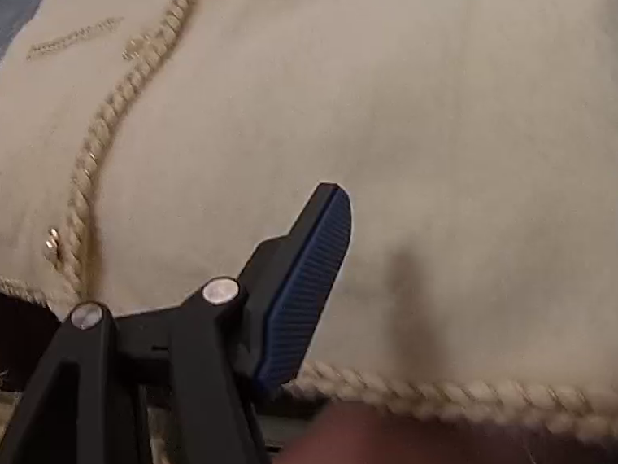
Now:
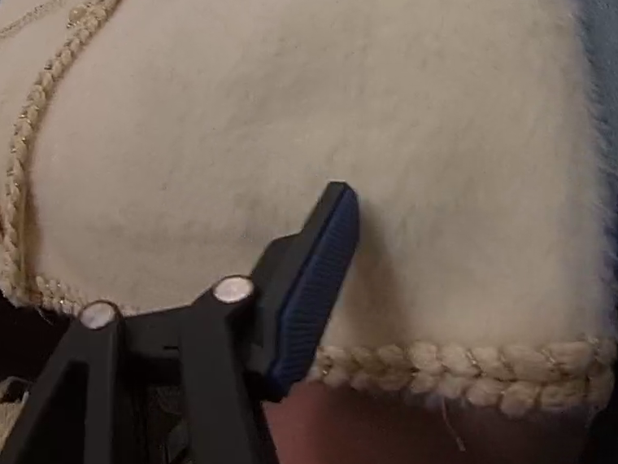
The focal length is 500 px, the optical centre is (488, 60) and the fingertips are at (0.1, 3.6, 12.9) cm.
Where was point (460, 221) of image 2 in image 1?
[547, 280]
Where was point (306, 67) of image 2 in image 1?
[397, 137]
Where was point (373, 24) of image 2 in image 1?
[462, 100]
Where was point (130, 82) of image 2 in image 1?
[204, 128]
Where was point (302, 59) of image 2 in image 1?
[391, 128]
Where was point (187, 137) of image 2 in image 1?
[279, 192]
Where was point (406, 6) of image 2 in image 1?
[495, 85]
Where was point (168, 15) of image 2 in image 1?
[237, 61]
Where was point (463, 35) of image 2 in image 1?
[551, 121]
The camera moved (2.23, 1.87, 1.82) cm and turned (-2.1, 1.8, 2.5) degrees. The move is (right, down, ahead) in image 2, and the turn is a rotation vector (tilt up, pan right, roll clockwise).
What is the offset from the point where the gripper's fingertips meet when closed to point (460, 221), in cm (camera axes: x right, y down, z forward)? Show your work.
Same point in image 1: (547, 280)
Lens distortion: too large to triangulate
Depth by eye ≈ 11.3 cm
Right of the camera ≈ -0.6 cm
Down from the camera ≈ 3.8 cm
From the fingertips = (right, down, depth) − fingertips = (-0.6, 3.8, 11.3) − (0.1, 3.6, 12.9) = (-0.7, 0.2, -1.6) cm
Between the fingers? yes
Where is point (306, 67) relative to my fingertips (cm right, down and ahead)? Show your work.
Same point in image 1: (397, 137)
Lens distortion: too large to triangulate
Depth by eye ≈ 15.1 cm
Right of the camera ≈ -5.7 cm
Down from the camera ≈ 0.2 cm
From the fingertips = (right, down, depth) − fingertips = (-5.7, 0.2, 15.1) − (0.1, 3.6, 12.9) = (-5.8, -3.4, 2.2) cm
Between the fingers? no
